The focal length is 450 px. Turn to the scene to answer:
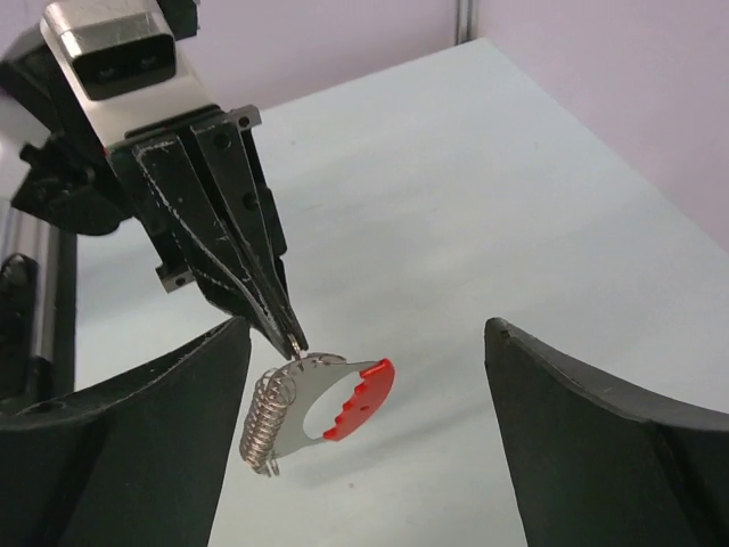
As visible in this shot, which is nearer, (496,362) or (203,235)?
(496,362)

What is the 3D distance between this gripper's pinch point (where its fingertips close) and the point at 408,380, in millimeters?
299

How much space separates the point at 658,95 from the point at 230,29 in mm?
576

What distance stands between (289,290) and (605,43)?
1.537 feet

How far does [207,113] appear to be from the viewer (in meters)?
0.226

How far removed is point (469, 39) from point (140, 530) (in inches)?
34.09

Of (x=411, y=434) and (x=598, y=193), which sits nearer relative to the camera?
(x=411, y=434)

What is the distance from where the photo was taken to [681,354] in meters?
0.413

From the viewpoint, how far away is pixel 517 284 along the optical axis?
1.573 feet

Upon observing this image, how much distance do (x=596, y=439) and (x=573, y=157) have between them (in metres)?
0.576

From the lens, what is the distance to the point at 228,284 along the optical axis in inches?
9.39

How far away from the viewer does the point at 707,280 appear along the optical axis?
452 millimetres

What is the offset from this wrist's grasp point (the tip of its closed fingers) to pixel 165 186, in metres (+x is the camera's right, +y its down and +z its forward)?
(-0.097, -0.060, 0.063)

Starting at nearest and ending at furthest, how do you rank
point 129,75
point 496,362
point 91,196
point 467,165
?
point 496,362
point 129,75
point 91,196
point 467,165

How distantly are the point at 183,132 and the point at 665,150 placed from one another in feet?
1.671

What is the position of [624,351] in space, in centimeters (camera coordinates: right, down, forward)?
(24.4, 7.2, 42.3)

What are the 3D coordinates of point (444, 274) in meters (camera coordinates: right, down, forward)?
(0.084, -0.003, 0.498)

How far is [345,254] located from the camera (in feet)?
1.744

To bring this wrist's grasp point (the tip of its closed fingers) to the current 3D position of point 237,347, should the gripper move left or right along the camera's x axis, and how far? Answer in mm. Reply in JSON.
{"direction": "left", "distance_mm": 39}

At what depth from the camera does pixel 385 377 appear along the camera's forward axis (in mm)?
279

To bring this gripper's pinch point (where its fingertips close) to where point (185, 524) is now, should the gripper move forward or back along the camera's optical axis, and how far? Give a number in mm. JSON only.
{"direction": "back", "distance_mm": 52}

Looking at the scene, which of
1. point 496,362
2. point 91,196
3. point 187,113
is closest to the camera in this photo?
point 496,362

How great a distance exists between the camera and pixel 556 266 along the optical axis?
486mm

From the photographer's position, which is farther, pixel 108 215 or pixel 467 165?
pixel 467 165

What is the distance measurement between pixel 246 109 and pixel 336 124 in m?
0.458

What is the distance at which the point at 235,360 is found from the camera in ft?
0.436

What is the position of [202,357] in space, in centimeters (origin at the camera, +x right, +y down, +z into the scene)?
(-4.0, 1.9, 10.7)
